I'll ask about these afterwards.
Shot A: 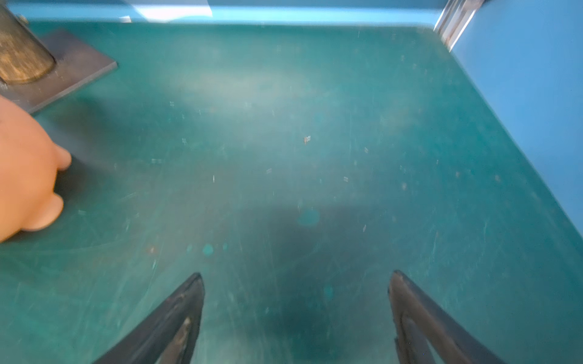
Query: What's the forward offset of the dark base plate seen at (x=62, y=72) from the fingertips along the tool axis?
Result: ~8.9 inches
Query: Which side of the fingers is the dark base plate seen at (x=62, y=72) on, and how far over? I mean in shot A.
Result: 11.8 inches to the left
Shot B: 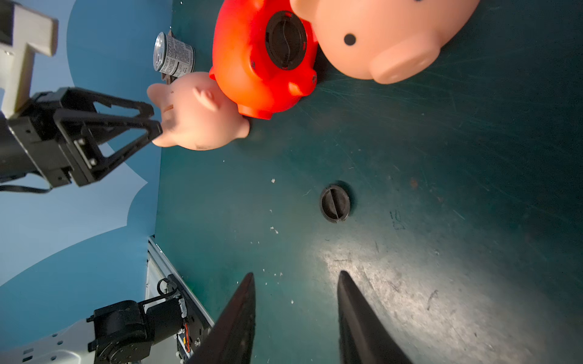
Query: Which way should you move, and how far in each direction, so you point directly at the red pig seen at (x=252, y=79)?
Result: 1.5 inches to the left / 3.0 inches up
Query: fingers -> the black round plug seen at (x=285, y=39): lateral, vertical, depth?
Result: 0.3 inches to the left / 4.2 inches up / 6.3 inches forward
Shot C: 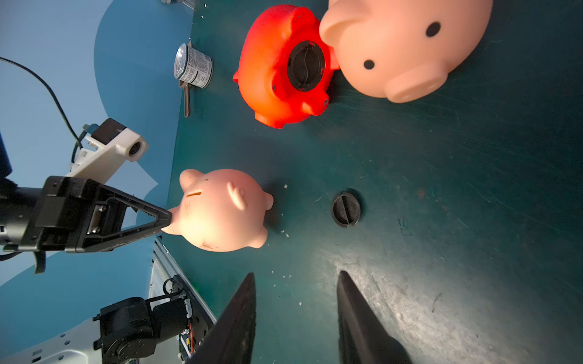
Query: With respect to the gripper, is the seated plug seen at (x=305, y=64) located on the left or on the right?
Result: right
